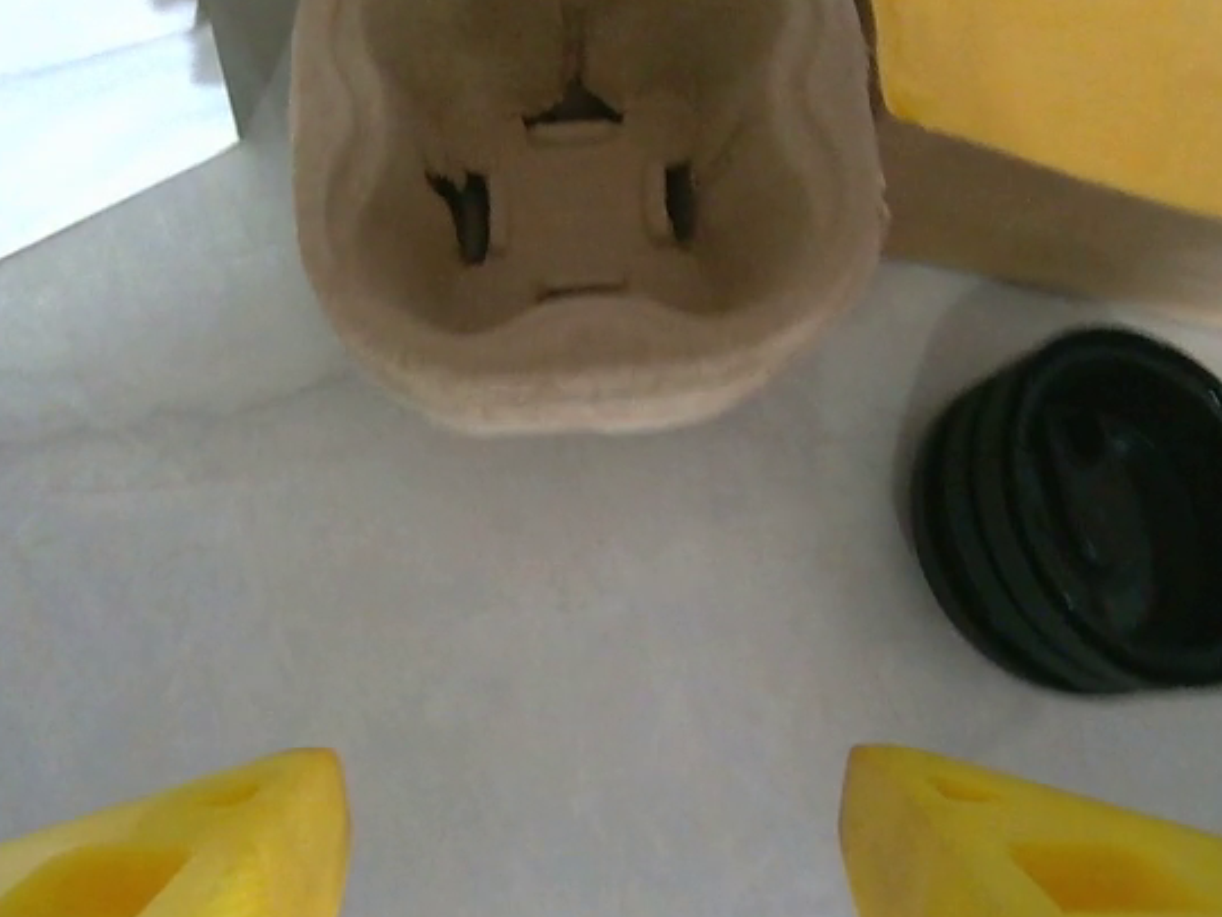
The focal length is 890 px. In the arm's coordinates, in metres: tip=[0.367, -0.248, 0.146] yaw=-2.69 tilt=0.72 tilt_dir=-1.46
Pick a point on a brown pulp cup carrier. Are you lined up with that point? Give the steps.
Brown pulp cup carrier: pixel (581, 166)
Where the gripper would land if lowered vertically: (447, 719)
Offset right in the picture ~ 0.022 m
Offset up in the picture ~ 0.123 m
Picture right, in the arm's axes = (cos(yaw), sin(yaw)) = (cos(-2.69), sin(-2.69)) = (-0.900, -0.436)
Picture up, in the arm's axes = (-sin(yaw), cos(yaw)) = (0.436, -0.900)
Move = offset right * picture right + offset up * picture up = 0.022 * (-0.900, -0.436) + 0.123 * (0.436, -0.900) = (0.034, -0.120) m
Target = tip + move = (0.367, -0.248) + (0.034, -0.120) = (0.401, -0.368) m
Length of the move = sqrt(0.034**2 + (-0.120)**2) = 0.125 m
Lined up (within 0.02 m)? 0.125 >= 0.02, so no
